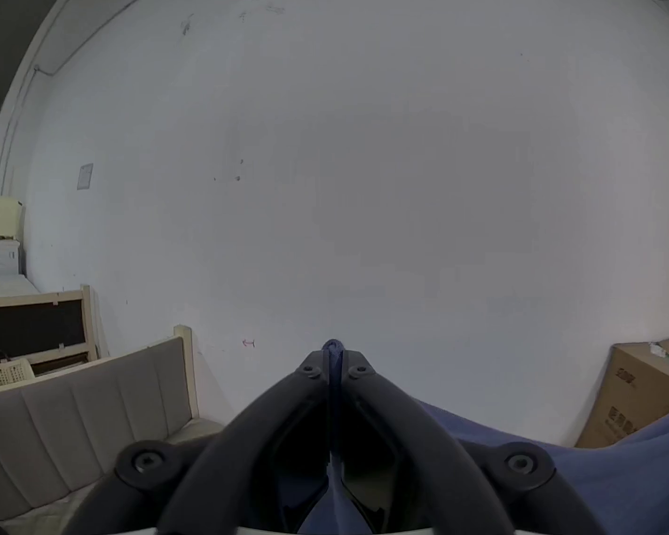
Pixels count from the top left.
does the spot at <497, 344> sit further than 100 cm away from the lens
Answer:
Nope
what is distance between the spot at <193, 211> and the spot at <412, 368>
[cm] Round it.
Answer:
91 cm
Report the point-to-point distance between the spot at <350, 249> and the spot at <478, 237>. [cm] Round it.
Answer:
35 cm
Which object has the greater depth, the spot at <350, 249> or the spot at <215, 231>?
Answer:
The spot at <215, 231>
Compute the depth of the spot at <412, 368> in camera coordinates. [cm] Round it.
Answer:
72 cm
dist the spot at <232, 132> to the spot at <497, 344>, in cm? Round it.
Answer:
110 cm
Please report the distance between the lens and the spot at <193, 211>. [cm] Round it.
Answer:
89 cm
